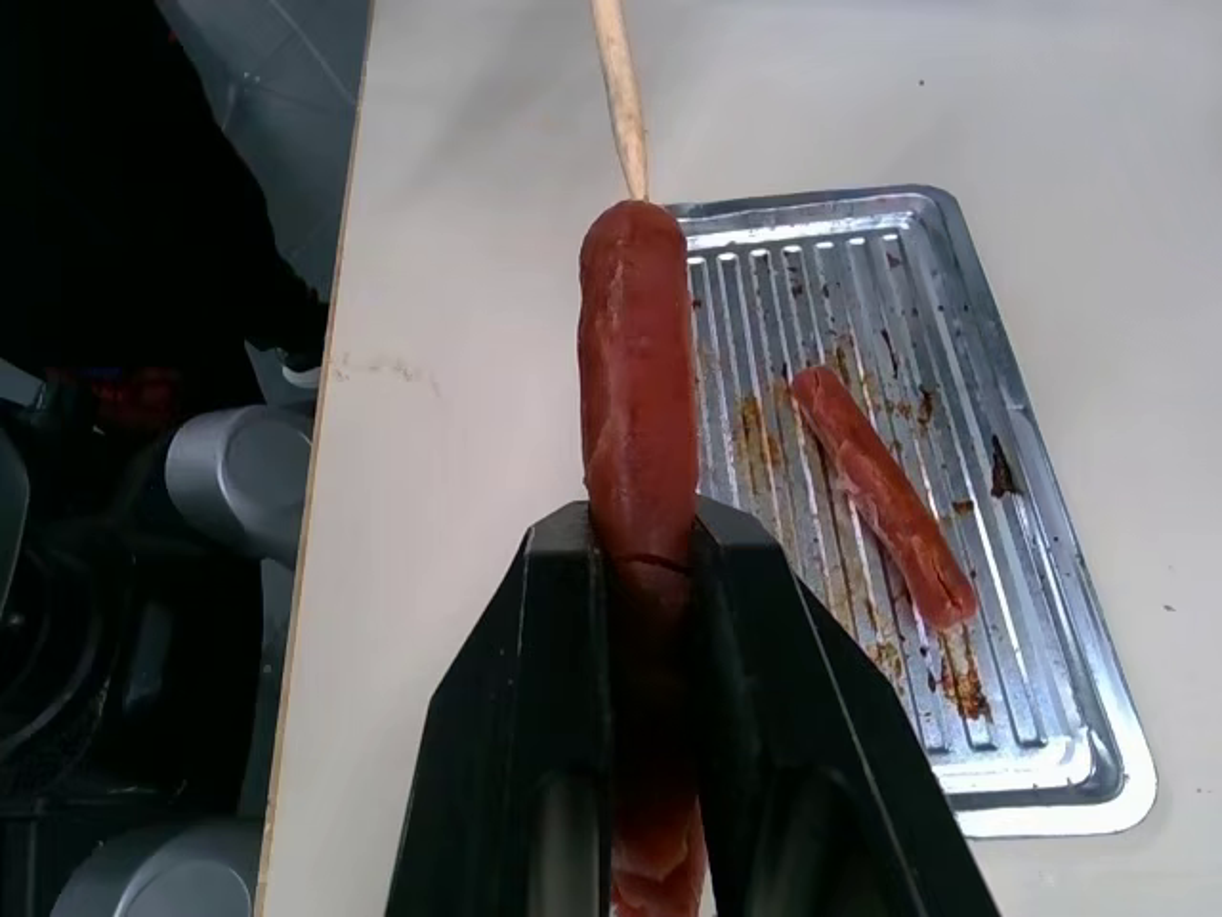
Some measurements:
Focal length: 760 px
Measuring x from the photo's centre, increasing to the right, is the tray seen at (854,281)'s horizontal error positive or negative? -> positive
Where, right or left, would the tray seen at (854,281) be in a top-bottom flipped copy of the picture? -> right
